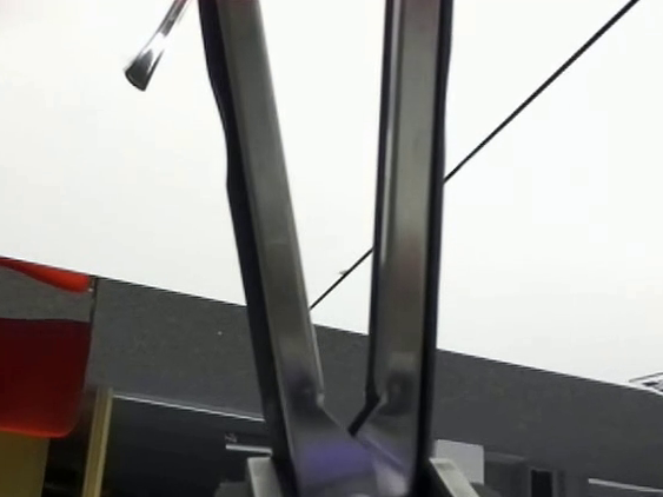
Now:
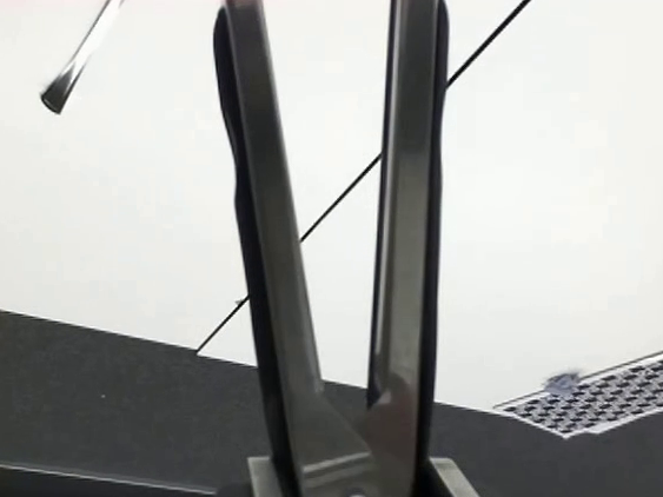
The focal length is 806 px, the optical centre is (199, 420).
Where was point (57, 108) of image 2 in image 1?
[141, 85]
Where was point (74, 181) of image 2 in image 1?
[163, 157]
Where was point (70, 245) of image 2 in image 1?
[162, 218]
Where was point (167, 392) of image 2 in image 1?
hidden
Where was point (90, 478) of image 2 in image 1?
[206, 411]
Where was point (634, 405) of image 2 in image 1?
out of view
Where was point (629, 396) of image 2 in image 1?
out of view
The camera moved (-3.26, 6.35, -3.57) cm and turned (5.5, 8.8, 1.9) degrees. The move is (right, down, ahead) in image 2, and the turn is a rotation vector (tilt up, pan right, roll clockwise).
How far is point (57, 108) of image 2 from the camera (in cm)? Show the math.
In image 1: (141, 85)
Lens distortion: small
With the camera's turn undone = (141, 85) rotated by (-5.5, -8.8, -1.9) degrees = (9, 170)
Shift in y = 170 - 108 = 62 px
Pixels from centre = 170 - 420 = -250 px
Depth = (focal length * move down - pixels from centre * move ahead) / shift = (806 * 6.35 - (-250) * (-3.57)) / 62 = (5118.1 - 892.5) / 62 = 4225.6 / 62 = 68.2 cm
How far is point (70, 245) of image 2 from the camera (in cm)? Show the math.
In image 1: (162, 218)
Lens distortion: small
With the camera's turn undone = (162, 218) rotated by (-5.5, -8.8, -1.9) degrees = (32, 299)
Shift in y = 299 - 245 = 54 px
Pixels from centre = 299 - 420 = -121 px
Depth = (focal length * move down - pixels from centre * move ahead) / shift = (806 * 6.35 - (-121) * (-3.57)) / 54 = (5118.1 - 431.97) / 54 = 4686.13 / 54 = 86.8 cm
